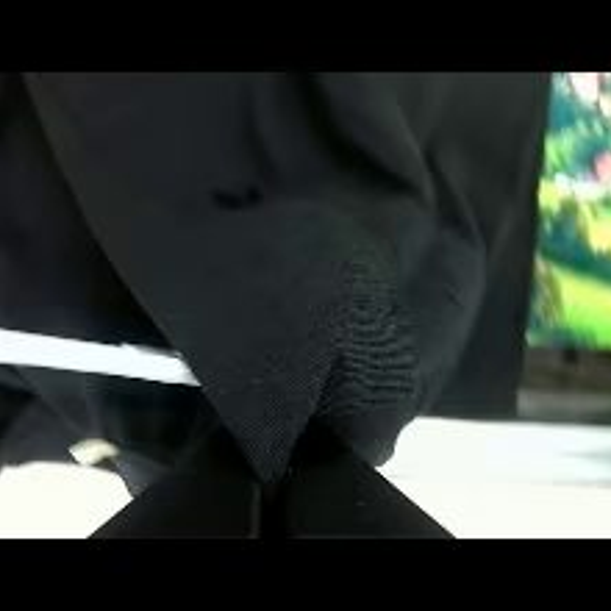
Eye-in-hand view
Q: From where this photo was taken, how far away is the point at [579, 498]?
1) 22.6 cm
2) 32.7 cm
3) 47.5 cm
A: 3
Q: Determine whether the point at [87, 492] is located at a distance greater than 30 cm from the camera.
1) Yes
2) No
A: 1
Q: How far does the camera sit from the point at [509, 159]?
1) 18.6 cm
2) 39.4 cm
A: 2
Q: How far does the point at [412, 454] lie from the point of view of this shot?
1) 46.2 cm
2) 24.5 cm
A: 1
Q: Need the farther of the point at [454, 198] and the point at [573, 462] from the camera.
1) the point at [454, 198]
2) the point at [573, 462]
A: 2
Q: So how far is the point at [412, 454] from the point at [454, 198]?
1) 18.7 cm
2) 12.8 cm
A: 1
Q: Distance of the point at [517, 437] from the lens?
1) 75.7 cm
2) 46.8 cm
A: 2
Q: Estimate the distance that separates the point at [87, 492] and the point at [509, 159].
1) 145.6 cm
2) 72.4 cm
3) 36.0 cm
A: 3
